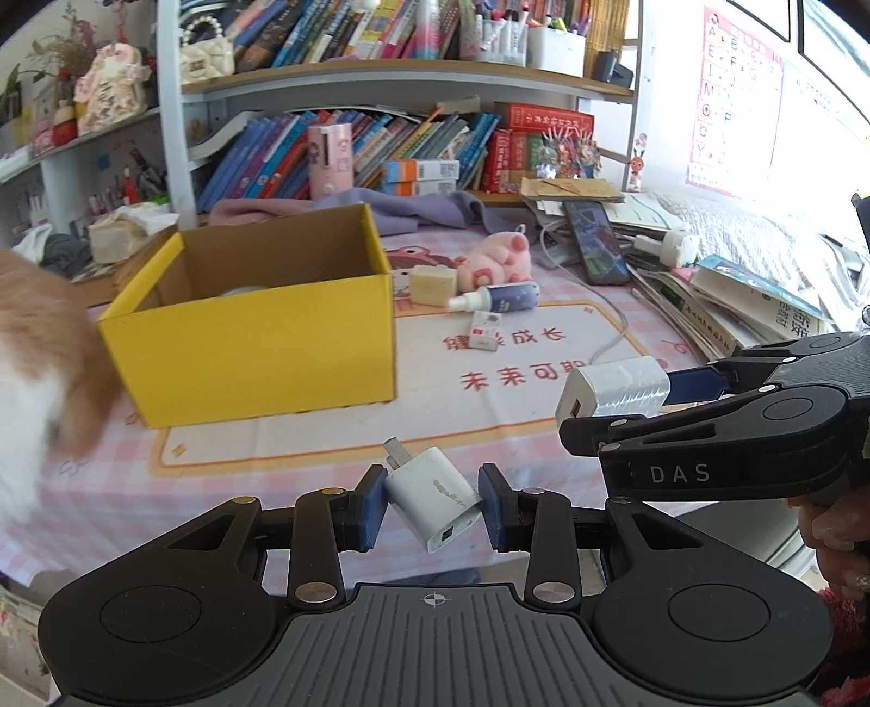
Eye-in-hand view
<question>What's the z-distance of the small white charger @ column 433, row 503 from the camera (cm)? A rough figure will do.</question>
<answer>13 cm</answer>
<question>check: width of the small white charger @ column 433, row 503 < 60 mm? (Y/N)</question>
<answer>Y</answer>
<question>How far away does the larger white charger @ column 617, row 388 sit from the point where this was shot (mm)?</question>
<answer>177 mm</answer>
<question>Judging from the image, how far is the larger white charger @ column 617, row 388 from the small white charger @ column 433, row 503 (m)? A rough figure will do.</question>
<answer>0.11 m</answer>
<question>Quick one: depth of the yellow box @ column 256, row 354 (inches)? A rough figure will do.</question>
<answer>11 in</answer>
